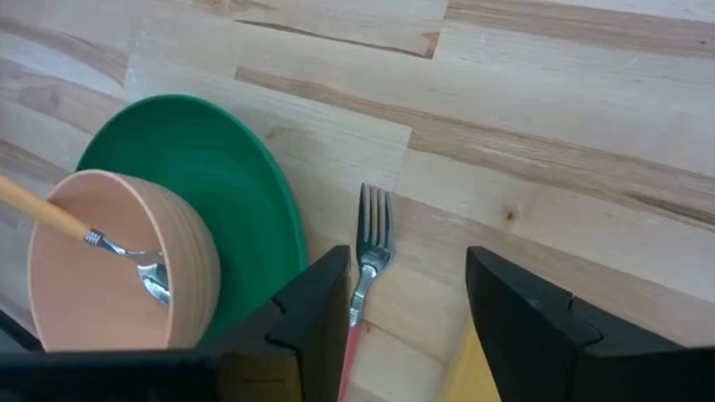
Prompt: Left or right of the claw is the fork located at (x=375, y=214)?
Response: Left

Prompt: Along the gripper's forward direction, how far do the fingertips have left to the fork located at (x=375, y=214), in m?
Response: 0.152m

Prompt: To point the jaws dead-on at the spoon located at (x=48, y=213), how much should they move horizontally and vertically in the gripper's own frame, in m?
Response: 0.246m to the left and 0.055m down

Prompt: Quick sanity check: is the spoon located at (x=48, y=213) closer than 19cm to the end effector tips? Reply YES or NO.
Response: NO

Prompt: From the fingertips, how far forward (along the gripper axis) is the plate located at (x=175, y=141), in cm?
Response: 22.4cm

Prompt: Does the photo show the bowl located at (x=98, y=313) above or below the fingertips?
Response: Below

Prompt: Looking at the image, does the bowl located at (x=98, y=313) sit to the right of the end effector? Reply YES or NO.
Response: NO

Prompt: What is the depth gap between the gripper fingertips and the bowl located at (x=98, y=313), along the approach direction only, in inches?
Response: 6.9in

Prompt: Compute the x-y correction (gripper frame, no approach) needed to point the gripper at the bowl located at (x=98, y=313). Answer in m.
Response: 0.241m to the left and 0.148m down

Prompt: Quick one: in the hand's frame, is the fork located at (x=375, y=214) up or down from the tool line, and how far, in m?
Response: 0.051m down

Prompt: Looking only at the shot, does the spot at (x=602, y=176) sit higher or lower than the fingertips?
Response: Higher

